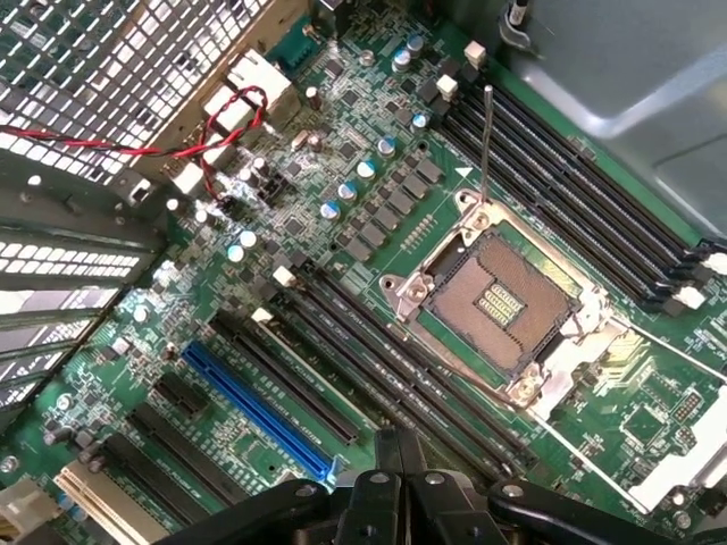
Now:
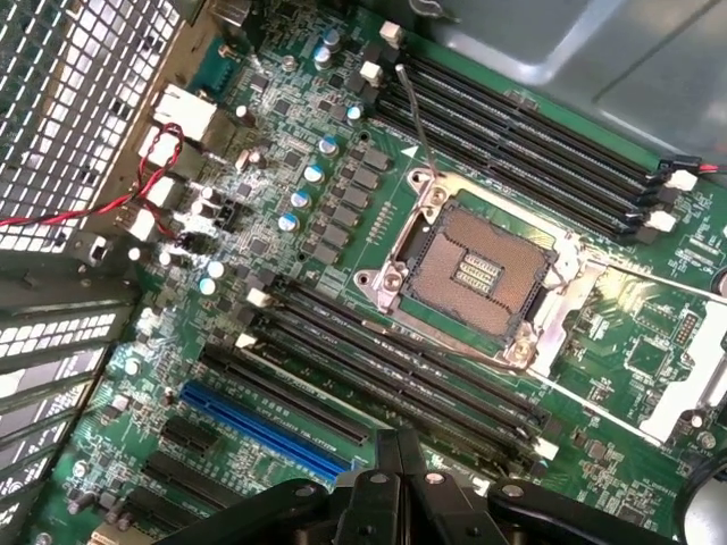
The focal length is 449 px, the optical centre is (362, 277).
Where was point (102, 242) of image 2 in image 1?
[146, 185]
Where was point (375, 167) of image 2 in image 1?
[426, 178]
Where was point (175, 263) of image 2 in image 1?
[208, 223]
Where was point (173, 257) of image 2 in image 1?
[209, 216]
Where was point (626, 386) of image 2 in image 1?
[616, 448]
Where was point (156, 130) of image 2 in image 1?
[228, 90]
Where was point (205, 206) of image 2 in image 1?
[252, 174]
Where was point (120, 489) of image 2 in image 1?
[99, 432]
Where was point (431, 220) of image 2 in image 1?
[467, 243]
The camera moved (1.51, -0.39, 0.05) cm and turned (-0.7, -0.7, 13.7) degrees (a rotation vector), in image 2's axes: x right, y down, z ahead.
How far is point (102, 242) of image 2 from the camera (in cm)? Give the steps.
Same point in image 1: (146, 185)
Lens distortion: small
Corrected for the turn = (146, 185) rotated by (0.7, 0.7, -13.7) degrees = (136, 233)
Shift in x = 136 - 102 = 34 px
Pixels from centre = 136 - 362 = -226 px
Depth = (focal length * move right - pixels from centre * move ahead) / shift = (449 * 1.51 - (-226) * 0.05) / 34 = (677.99 - (-11.3)) / 34 = 689.29 / 34 = 20.3 cm
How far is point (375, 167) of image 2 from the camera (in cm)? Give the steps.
Same point in image 1: (426, 178)
Lens distortion: small
Corrected for the turn = (426, 178) rotated by (0.7, 0.7, -13.7) degrees = (406, 159)
Shift in x = 406 - 375 = 31 px
Pixels from centre = 406 - 362 = 44 px
Depth = (focal length * move right - pixels from centre * move ahead) / shift = (449 * 1.51 - 44 * 0.05) / 31 = (677.99 - 2.2) / 31 = 675.79 / 31 = 21.8 cm
